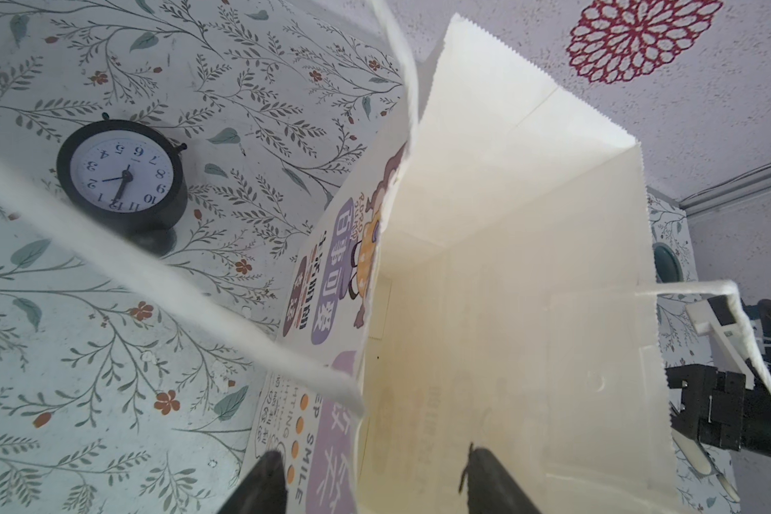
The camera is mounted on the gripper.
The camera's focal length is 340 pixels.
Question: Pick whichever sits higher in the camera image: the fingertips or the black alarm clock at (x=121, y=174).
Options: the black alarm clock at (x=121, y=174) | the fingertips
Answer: the black alarm clock at (x=121, y=174)

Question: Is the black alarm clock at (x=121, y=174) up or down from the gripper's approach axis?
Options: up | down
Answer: up

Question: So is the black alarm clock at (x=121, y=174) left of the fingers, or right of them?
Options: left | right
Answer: left

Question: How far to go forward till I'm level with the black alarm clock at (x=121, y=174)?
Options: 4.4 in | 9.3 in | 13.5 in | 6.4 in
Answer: 9.3 in

